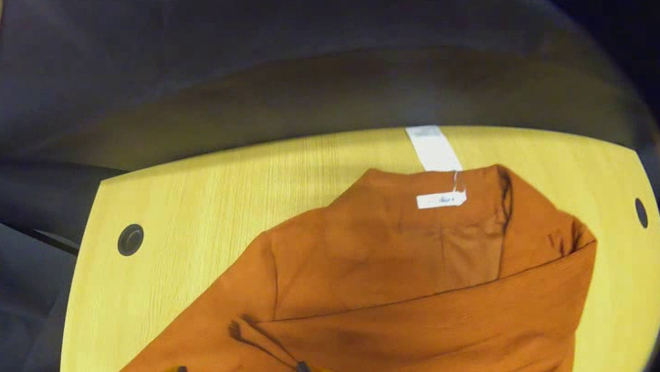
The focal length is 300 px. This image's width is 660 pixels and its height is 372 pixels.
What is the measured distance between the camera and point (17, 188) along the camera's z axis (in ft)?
1.010

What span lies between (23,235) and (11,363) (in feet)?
1.736

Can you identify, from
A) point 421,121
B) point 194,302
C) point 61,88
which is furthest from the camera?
point 421,121

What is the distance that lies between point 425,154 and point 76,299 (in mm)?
628

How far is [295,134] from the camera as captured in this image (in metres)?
0.390

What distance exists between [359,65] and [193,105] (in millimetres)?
178

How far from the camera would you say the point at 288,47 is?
0.751ft

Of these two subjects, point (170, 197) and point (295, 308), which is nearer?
point (295, 308)

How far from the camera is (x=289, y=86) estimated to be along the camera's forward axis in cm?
28.3

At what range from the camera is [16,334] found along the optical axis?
35.1 cm

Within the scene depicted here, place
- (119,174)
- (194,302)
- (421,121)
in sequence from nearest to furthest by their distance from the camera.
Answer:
(194,302)
(421,121)
(119,174)

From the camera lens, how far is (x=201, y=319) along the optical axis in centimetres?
29.0

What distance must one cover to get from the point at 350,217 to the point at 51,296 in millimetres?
814

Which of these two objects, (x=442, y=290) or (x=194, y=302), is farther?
(x=194, y=302)

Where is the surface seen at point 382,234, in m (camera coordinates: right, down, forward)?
(0.056, 0.054, 0.301)

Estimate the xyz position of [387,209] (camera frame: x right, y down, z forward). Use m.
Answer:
(0.064, 0.027, 0.319)

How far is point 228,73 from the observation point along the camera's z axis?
248 millimetres

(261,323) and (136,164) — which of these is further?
(136,164)

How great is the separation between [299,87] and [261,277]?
237 millimetres

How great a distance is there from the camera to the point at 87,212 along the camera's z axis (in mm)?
468

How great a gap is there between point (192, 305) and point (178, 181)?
226mm

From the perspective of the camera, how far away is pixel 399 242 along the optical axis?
296mm

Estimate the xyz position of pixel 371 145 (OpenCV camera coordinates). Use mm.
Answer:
(56, -61, 387)
